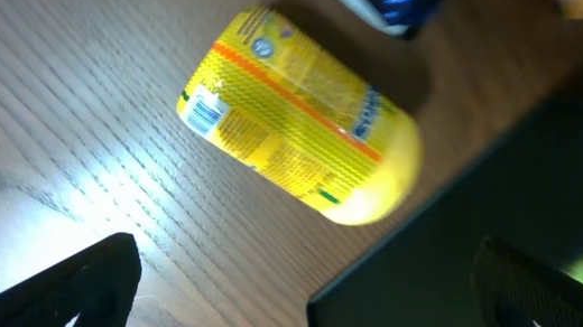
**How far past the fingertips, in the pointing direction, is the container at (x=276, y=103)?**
1.9 in.

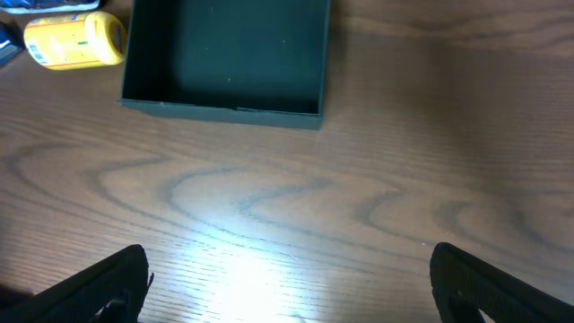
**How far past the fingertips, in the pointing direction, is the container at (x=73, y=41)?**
10.4 in.

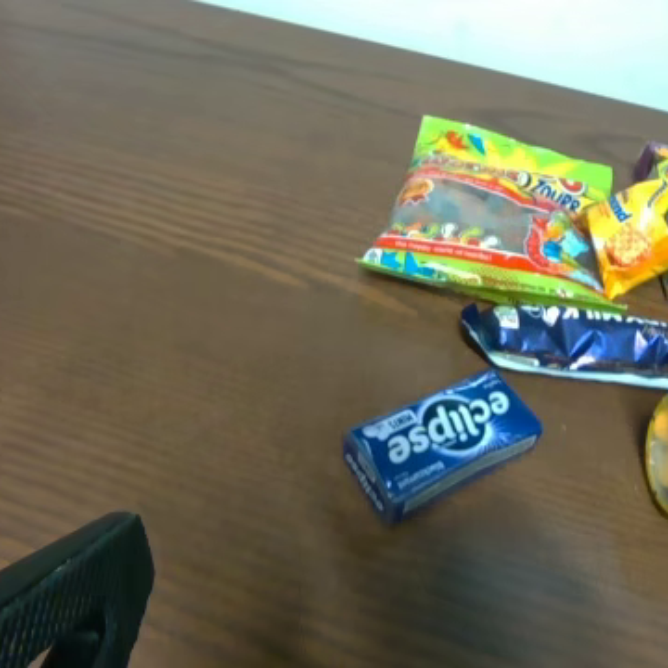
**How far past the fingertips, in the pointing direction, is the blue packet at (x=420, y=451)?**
4.9 in.

